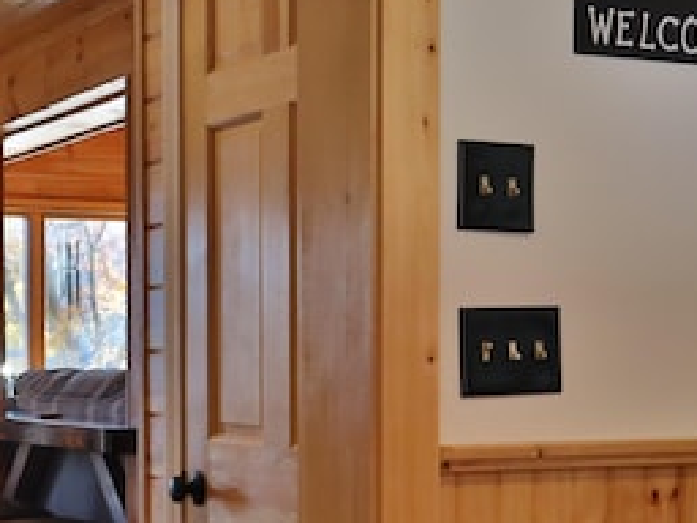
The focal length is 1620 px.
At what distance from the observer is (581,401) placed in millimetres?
2519

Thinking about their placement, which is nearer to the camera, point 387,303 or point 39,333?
point 387,303

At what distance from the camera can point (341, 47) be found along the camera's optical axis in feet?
7.91

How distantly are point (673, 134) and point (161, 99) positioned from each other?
45.9 inches

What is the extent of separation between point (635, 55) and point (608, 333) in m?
0.43

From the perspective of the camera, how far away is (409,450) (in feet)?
7.70

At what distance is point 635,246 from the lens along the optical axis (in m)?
2.58

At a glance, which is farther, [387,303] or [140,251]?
[140,251]

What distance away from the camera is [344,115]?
7.89 feet

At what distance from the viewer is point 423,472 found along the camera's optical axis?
92.9 inches

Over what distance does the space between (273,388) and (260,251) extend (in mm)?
258

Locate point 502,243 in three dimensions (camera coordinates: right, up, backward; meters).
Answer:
(0.23, 0.03, -2.45)

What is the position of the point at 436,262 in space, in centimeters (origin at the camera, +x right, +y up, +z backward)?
(13, 0, -238)

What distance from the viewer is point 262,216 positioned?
3.03 meters

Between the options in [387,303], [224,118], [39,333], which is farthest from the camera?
[39,333]

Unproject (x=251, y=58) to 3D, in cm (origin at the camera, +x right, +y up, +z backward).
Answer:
(-18, 38, -306)

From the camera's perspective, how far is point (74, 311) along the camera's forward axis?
10029 mm

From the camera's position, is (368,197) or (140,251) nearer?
(368,197)

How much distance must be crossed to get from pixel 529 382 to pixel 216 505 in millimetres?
881

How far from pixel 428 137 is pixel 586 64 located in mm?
315

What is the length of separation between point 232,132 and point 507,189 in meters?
0.83

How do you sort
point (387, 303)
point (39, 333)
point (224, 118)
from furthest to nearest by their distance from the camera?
1. point (39, 333)
2. point (224, 118)
3. point (387, 303)

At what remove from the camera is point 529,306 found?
2.47m
